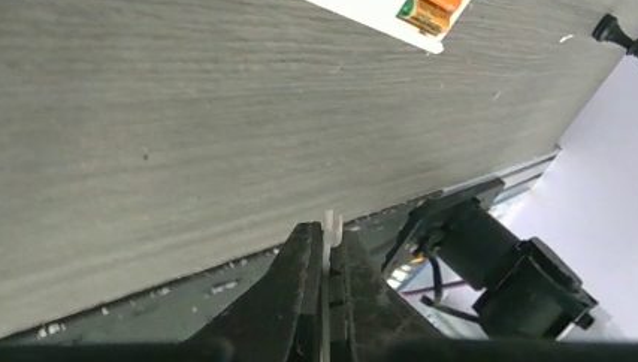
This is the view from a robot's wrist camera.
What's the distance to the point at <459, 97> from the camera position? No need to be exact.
42 centimeters
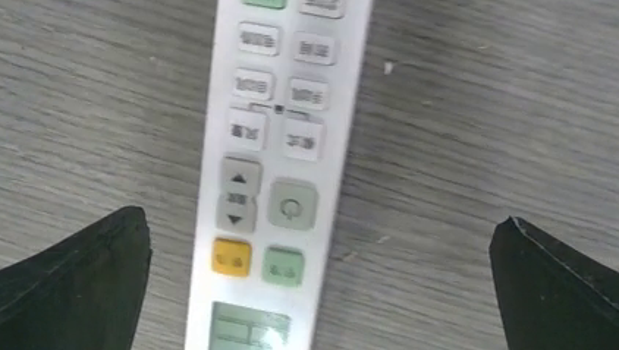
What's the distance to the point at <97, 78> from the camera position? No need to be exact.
18 centimeters
